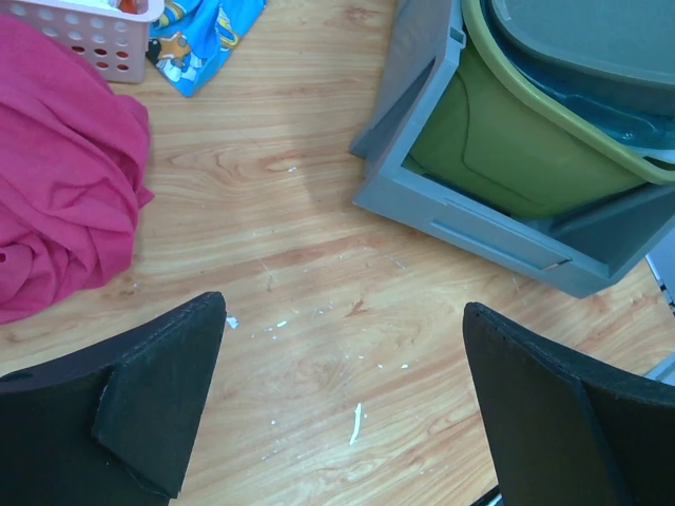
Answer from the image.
the spot at [516, 268] depth value = 432 mm
depth reading for the magenta cloth at [64, 179] = 260 mm
camera range to the spot at [145, 334] = 101 mm
the spot at [44, 414] camera depth = 61 mm
camera range to the spot at [589, 279] = 427 mm
the spot at [427, 362] z-depth = 402 mm
nearest pick (the spot at [290, 64], the spot at [507, 94]) = the spot at [507, 94]
est. distance the magenta cloth at [64, 179] to the spot at [427, 362] = 333 mm
